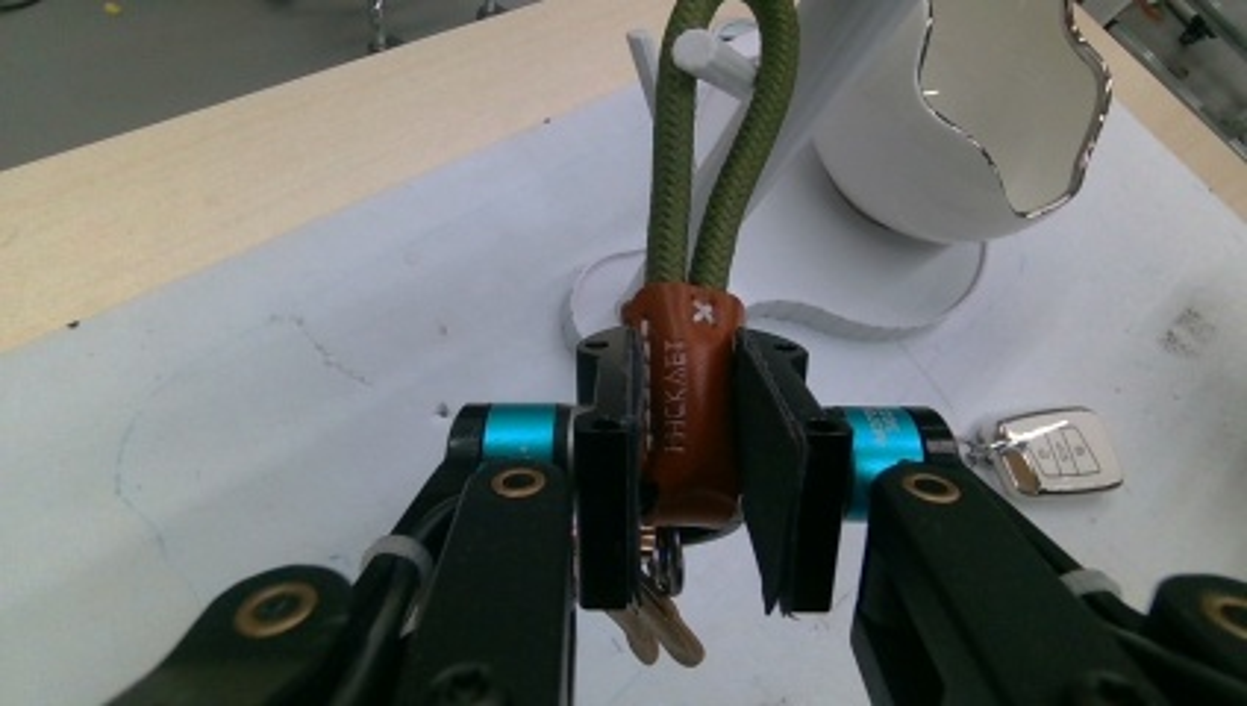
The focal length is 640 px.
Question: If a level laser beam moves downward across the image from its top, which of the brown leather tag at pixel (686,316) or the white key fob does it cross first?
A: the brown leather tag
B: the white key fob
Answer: A

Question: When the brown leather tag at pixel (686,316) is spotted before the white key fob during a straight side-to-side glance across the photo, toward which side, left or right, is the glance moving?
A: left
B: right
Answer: B

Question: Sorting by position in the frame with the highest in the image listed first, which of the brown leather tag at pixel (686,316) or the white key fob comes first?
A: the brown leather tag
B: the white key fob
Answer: A

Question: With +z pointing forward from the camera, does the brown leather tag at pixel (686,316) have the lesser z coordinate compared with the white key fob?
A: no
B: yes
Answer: B

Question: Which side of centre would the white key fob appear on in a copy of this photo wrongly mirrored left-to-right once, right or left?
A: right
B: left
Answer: B

